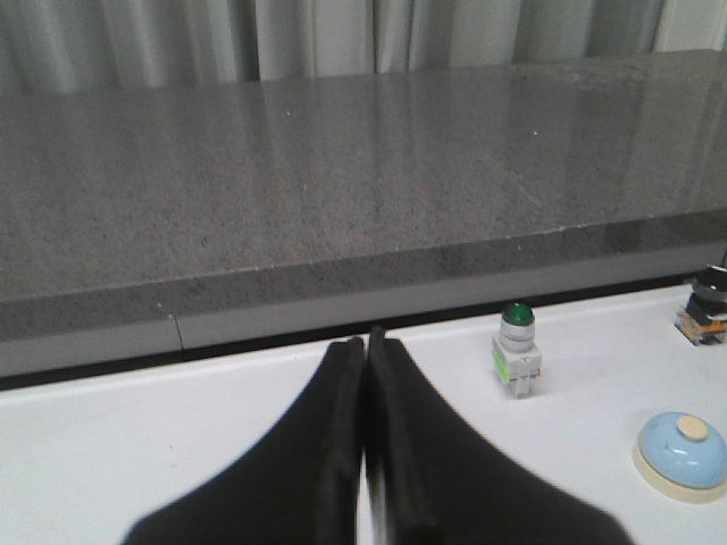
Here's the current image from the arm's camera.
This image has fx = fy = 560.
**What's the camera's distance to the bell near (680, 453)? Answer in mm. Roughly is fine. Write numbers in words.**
Three hundred eighty-seven millimetres.

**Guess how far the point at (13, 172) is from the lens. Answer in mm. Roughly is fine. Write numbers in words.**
Six hundred eighty-seven millimetres.

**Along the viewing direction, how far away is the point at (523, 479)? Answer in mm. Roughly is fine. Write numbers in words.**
Sixty-eight millimetres.

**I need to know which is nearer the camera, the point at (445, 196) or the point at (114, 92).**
The point at (445, 196).

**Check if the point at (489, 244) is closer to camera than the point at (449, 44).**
Yes.

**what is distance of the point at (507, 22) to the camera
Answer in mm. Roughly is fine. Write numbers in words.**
One thousand ninety-six millimetres.

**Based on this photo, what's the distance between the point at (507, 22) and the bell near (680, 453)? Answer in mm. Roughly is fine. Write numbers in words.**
Nine hundred nineteen millimetres.

